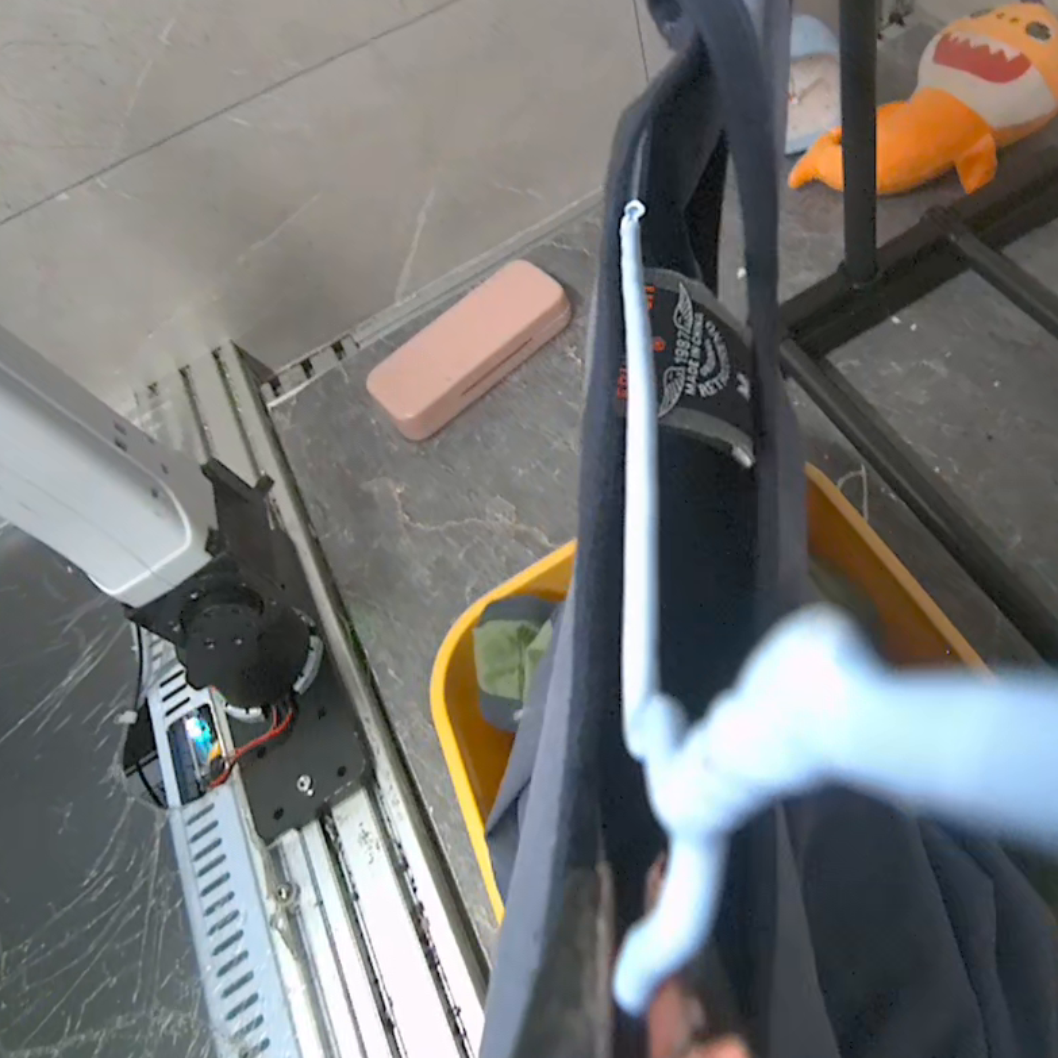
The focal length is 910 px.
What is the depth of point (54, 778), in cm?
57.0
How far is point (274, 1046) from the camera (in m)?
0.459
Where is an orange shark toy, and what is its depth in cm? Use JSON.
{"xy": [995, 66], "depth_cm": 69.9}
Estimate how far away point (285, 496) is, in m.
0.676
